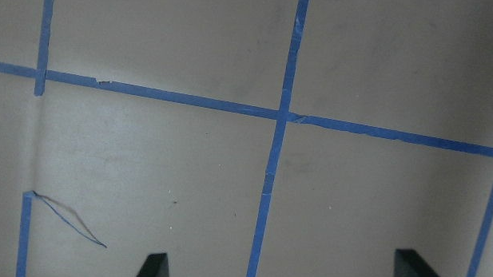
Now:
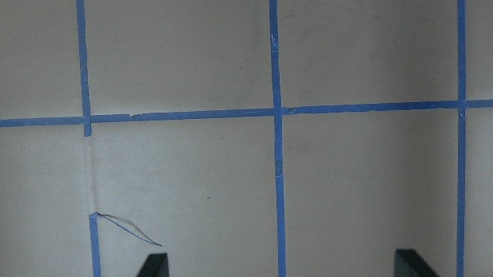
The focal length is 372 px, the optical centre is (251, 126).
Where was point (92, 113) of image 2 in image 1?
[48, 68]
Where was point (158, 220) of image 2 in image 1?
[108, 216]
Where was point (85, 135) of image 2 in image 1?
[36, 93]
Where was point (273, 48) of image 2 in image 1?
[295, 35]
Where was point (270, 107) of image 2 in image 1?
[274, 108]
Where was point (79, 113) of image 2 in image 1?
[32, 64]
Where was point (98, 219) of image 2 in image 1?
[34, 199]
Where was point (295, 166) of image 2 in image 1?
[288, 186]
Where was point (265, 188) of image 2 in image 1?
[247, 205]
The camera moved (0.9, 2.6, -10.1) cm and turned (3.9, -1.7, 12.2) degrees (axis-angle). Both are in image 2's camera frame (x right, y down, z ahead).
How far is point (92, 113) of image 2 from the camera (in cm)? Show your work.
Match in image 1: (48, 68)
Lens distortion: small
With the camera's turn undone = (48, 68) rotated by (-3.9, 1.7, -12.2) degrees = (58, 136)
Shift in x = 58 - 92 = -34 px
Pixels from centre = 58 - 251 = -193 px
Depth = (focal length × move right - pixels from centre × move ahead) / shift = (372 × 0.9 - (-193) × (-10.1)) / (-34) = (334.8 - 1949.3) / (-34) = -1614.5 / (-34) = 47.5 cm
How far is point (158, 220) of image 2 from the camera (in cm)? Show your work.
Match in image 1: (108, 216)
Lens distortion: small
With the camera's turn undone = (108, 216) rotated by (-3.9, 1.7, -12.2) degrees = (143, 270)
Shift in y = 270 - 220 = 50 px
Pixels from centre = 270 - 126 = 144 px
Depth = (focal length × move down - pixels from centre × move ahead) / shift = (372 × 2.6 - 144 × (-10.1)) / 50 = (967.2 - (-1454.4)) / 50 = 2421.6 / 50 = 48.4 cm
